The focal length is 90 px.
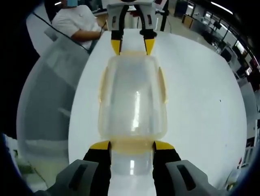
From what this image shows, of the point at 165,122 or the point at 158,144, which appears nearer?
the point at 158,144

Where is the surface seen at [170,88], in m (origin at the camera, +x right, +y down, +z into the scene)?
(0.121, -0.038, 0.245)

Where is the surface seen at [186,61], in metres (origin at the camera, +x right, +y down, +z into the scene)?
(0.253, -0.177, 0.300)

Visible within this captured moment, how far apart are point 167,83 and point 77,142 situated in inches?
12.65

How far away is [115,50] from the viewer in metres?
0.173

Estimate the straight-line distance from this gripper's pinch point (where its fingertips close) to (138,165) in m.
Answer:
0.112

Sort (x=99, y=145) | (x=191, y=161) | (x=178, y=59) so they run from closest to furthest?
(x=99, y=145), (x=191, y=161), (x=178, y=59)

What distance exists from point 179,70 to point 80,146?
16.25 inches

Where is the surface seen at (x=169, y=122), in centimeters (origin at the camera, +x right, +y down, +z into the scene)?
(10.2, 5.9, 20.7)

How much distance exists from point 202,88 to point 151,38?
0.274 meters

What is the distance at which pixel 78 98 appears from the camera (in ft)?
0.771

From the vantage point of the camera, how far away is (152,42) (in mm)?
151

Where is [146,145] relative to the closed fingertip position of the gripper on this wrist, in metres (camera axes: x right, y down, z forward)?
(0.010, 0.008, -0.021)

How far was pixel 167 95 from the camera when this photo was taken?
236 millimetres

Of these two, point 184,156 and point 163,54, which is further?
point 163,54

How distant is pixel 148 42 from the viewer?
0.153 m

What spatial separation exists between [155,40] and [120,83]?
0.357 m

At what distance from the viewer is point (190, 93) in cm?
23.8

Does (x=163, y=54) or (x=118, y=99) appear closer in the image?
(x=118, y=99)

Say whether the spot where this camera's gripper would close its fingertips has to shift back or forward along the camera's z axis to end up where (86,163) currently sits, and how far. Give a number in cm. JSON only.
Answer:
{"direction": "back", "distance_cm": 7.7}

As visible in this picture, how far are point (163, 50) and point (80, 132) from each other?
1.437 feet

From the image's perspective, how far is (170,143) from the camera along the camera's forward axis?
18.6 cm

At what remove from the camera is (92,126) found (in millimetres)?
206

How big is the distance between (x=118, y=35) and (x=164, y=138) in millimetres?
263

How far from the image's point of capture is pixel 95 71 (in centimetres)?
27.3

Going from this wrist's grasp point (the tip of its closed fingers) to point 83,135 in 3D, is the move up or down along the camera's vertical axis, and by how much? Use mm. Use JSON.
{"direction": "down", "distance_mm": 41}

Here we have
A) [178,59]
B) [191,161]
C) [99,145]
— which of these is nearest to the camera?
[99,145]
